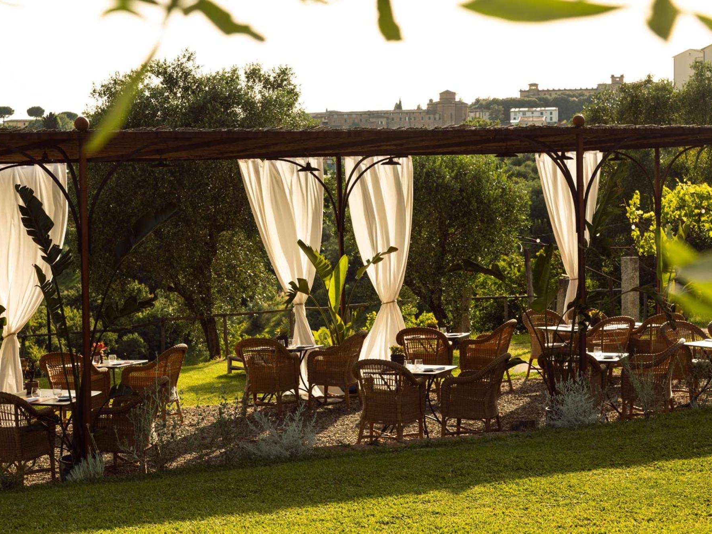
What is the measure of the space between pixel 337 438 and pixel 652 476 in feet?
10.9

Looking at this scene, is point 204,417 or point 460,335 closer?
point 204,417

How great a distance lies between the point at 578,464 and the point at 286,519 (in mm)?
2291

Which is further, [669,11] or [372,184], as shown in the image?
[372,184]

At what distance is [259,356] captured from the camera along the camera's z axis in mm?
9450

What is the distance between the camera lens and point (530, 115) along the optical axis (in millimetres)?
43515

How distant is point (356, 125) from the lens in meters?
8.88

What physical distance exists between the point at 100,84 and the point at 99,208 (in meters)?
3.52

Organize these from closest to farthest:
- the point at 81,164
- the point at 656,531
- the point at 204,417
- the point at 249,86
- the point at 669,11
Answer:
1. the point at 669,11
2. the point at 656,531
3. the point at 81,164
4. the point at 204,417
5. the point at 249,86

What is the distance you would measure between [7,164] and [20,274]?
134 centimetres

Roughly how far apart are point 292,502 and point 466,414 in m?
2.78

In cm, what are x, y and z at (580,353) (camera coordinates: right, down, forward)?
(224, 87, 849)

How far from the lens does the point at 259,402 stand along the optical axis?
33.1 feet

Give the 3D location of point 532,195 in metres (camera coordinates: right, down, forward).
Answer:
(6.05, -2.44, 29.07)

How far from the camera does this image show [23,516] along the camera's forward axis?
208 inches

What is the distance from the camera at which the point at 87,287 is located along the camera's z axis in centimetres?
723

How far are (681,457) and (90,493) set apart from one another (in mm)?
4289

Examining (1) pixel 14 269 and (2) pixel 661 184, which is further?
(2) pixel 661 184

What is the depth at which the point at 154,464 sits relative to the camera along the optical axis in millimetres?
7332

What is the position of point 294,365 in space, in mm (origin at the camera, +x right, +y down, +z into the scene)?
(-693, 1111, 9473)

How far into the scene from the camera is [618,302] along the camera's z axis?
18247mm

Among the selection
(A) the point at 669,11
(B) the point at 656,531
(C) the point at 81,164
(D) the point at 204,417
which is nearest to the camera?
(A) the point at 669,11

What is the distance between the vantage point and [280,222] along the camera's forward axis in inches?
421
